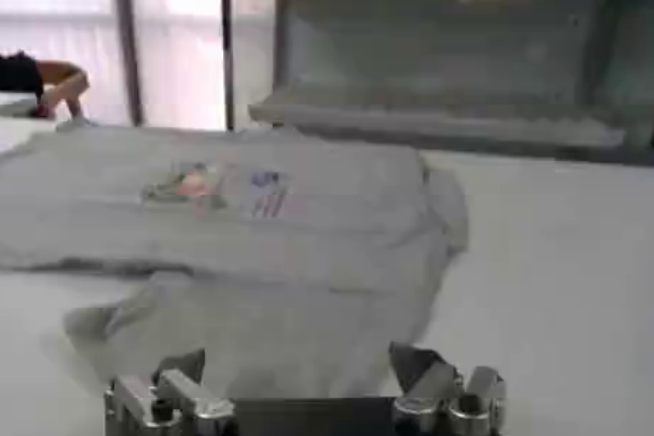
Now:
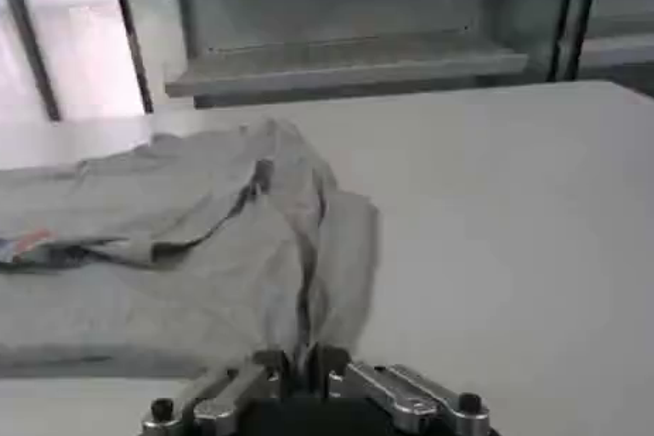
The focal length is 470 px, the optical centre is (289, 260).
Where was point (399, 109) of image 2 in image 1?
[490, 171]
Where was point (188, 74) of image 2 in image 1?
[271, 101]
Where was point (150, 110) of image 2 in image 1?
[231, 128]
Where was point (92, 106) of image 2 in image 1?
[175, 115]
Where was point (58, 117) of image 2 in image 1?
[141, 122]
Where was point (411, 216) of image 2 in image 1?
[505, 289]
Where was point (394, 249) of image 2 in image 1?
[486, 322]
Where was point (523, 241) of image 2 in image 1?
[631, 341]
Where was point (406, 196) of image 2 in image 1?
[498, 266]
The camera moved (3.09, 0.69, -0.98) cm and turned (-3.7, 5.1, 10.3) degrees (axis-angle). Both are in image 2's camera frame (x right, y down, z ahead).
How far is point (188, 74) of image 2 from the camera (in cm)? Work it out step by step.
Match in image 1: (271, 101)
Lens distortion: small
Without the rotation = (271, 101) rotated by (3.7, -5.1, -10.3) degrees = (196, 75)
Parallax in x = 196 - 188 = 8 px, too small to triangulate
Depth ≈ 127.0 cm
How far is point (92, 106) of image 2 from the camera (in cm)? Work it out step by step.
Match in image 1: (175, 115)
Lens distortion: small
Without the rotation = (175, 115) rotated by (3.7, -5.1, -10.3) degrees = (98, 104)
Parallax in x = 98 - 92 = 6 px, too small to triangulate
Depth ≈ 186.5 cm
